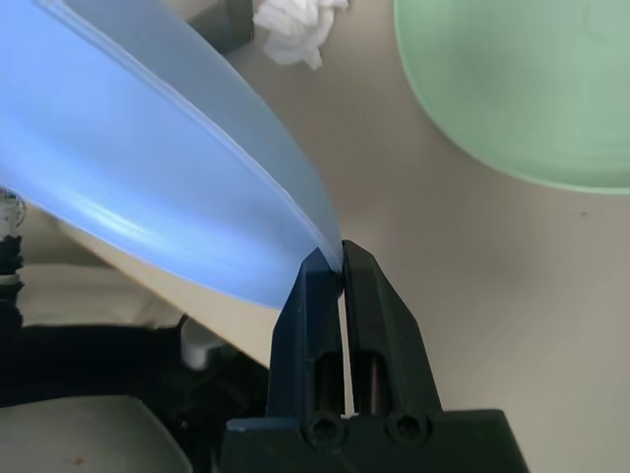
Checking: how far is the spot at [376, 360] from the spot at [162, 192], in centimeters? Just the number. 13.1
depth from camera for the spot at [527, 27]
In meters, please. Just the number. 0.195
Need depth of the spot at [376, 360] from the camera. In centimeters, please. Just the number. 8.2
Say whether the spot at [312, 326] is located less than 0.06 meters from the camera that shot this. nope
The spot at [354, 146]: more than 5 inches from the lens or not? yep
